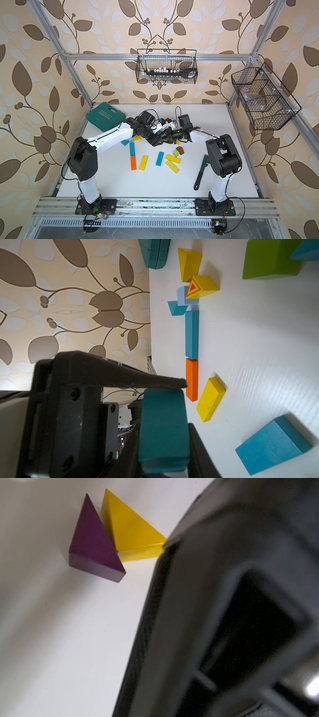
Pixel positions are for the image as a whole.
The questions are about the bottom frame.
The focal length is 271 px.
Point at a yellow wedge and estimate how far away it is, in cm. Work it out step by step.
Location: (130, 527)
Opposite edges: (114, 544), (139, 515)
Span in pixels = sqrt((139 - 114)^2 + (544 - 515)^2) = 38 px
True span ≈ 2.7 cm
Distance = focal length * true span / span in pixels = 271 * 2.7 / 38 = 19.3 cm
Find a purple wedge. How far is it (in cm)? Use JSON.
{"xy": [93, 540], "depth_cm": 18.8}
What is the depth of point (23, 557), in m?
0.204
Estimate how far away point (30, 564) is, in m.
0.204
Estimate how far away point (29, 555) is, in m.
0.205
